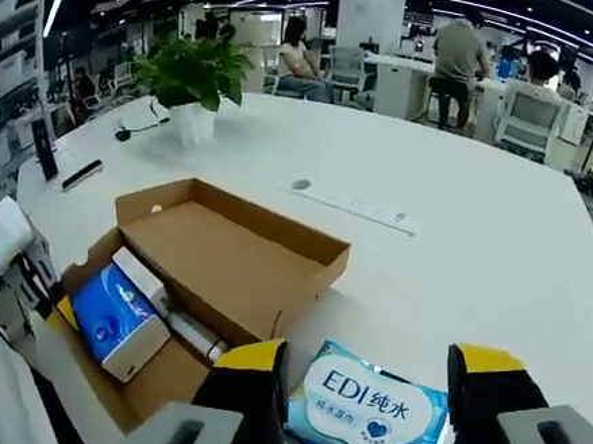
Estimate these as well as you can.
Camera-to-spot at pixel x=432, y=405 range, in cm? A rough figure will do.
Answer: In this image, the depth of the spot at pixel x=432, y=405 is roughly 11 cm.
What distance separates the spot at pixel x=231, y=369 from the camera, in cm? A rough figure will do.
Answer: The spot at pixel x=231, y=369 sits 8 cm from the camera.
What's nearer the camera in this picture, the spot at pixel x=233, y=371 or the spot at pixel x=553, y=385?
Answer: Of the spot at pixel x=233, y=371 and the spot at pixel x=553, y=385, the camera is closer to the spot at pixel x=233, y=371.
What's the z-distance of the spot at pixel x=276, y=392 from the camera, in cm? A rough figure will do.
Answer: As far as I can tell, the spot at pixel x=276, y=392 is 7 cm from the camera.
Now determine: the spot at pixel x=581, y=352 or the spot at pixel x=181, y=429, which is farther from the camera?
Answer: Given the spot at pixel x=581, y=352 and the spot at pixel x=181, y=429, the farther one from the lens is the spot at pixel x=581, y=352.
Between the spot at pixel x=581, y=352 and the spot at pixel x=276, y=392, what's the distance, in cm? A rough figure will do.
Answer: Measured in 3D, the distance from the spot at pixel x=581, y=352 to the spot at pixel x=276, y=392 is 19 cm.
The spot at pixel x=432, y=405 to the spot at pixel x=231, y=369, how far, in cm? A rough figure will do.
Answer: In the real scene, the spot at pixel x=432, y=405 and the spot at pixel x=231, y=369 are separated by 10 cm, point to point.
